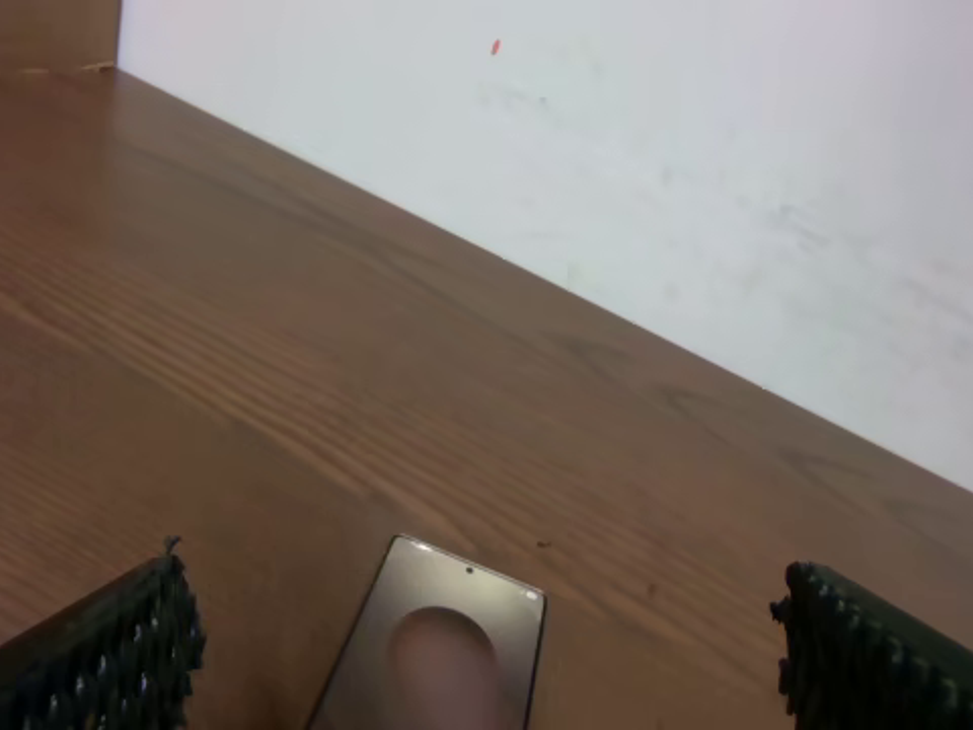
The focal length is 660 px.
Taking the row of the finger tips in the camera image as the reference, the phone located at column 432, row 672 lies below it.
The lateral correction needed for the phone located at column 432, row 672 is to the left.
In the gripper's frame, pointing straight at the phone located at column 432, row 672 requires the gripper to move down.
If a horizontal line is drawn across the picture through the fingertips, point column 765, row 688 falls below it.
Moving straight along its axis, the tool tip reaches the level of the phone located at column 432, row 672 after 11.1 cm.
